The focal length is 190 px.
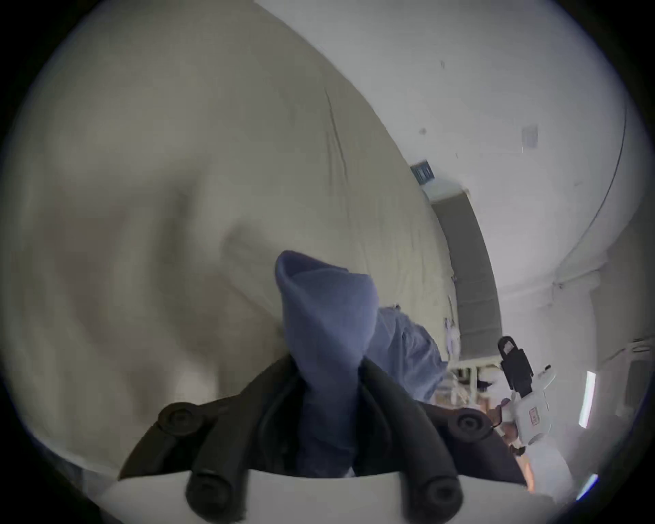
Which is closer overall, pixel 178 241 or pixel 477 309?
pixel 178 241

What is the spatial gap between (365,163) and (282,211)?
0.275 meters

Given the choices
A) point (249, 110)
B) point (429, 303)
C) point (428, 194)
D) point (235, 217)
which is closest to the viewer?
point (235, 217)

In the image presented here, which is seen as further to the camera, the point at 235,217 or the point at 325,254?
the point at 325,254

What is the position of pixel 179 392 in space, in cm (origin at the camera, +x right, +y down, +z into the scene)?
(-8.7, 7.6, 7.5)

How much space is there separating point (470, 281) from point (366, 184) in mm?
1035

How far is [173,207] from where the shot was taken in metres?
0.094

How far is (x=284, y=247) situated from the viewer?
161 millimetres

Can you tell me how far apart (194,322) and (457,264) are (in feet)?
4.276

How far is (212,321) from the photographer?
10.4cm

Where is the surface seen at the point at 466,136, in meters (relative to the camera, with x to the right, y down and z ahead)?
(0.846, -0.775, 0.812)

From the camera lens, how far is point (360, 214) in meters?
0.287

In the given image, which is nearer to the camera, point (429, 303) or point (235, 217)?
point (235, 217)

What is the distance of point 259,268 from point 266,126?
0.154 metres

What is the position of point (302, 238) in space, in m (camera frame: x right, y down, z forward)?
(-0.024, -0.023, 0.181)

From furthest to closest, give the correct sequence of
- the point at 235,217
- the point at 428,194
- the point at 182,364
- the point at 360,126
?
1. the point at 428,194
2. the point at 360,126
3. the point at 235,217
4. the point at 182,364

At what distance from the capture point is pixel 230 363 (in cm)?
10.6

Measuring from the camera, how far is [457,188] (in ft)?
3.977

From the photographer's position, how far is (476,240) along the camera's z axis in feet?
3.329

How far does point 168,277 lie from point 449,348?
1.020m

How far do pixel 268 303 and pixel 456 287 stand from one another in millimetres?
1196

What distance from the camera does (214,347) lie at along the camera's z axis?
10.1 cm

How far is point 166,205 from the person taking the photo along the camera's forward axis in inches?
3.55
